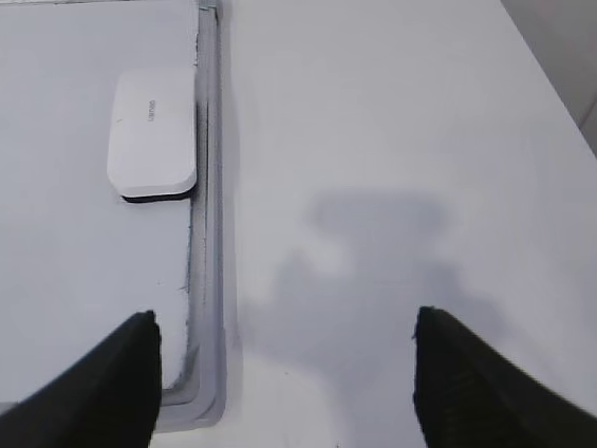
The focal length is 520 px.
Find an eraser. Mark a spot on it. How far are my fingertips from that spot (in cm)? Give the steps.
Where the fingertips would meet: at (285, 343), depth ≈ 12.1 cm
Eraser: at (154, 133), depth ≈ 37.7 cm
Forward = object depth - fingertip depth = 37.7 - 12.1 = 25.6 cm
Right of the fingertips ≈ -9.7 cm
Down from the fingertips ≈ -9.8 cm
Distance = √(forward² + right² + down²) = √(25.6² + (-9.7)² + (-9.8)²) = 29.1 cm
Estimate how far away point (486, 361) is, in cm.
9.3
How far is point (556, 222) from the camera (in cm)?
38.1
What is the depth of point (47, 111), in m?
0.440
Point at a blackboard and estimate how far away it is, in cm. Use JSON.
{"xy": [208, 211], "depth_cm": 37.3}
